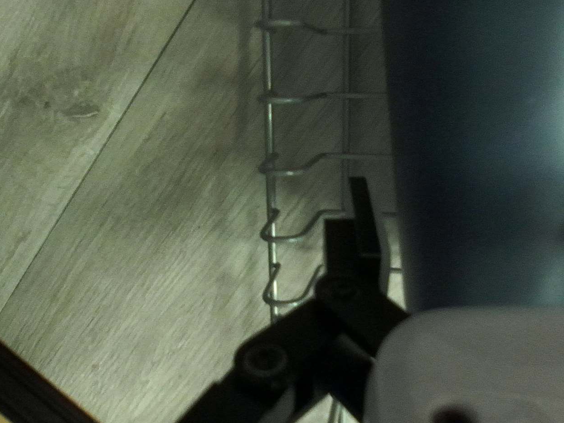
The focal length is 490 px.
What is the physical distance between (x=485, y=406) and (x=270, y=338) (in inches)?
1.81

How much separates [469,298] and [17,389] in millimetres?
282

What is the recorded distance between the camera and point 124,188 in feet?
0.863

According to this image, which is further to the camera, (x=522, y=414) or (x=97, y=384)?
(x=97, y=384)

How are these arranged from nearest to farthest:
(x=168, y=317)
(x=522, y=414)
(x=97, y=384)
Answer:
(x=522, y=414)
(x=168, y=317)
(x=97, y=384)

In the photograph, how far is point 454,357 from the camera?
0.072 m

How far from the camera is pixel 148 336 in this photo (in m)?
0.283

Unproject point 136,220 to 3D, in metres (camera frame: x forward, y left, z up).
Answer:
(0.266, 0.077, -0.005)

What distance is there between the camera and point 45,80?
25.9 centimetres

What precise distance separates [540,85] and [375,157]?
104 millimetres

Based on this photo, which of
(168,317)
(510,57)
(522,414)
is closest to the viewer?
(522,414)

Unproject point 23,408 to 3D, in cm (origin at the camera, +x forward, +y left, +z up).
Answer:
(31.1, 15.7, -12.0)

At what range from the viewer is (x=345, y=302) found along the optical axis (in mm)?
101

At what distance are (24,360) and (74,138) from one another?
0.485ft

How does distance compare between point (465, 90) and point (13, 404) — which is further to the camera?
point (13, 404)

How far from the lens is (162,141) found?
0.250 m

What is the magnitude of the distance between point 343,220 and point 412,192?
3.2 centimetres

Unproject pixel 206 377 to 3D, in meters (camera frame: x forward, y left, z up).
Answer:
(0.281, 0.042, -0.094)

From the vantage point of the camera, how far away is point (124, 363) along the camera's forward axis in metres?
0.293

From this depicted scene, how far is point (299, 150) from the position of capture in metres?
0.233

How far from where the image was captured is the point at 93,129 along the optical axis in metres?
0.259

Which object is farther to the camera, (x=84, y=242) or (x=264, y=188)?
(x=84, y=242)

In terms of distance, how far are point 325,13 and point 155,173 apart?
116mm
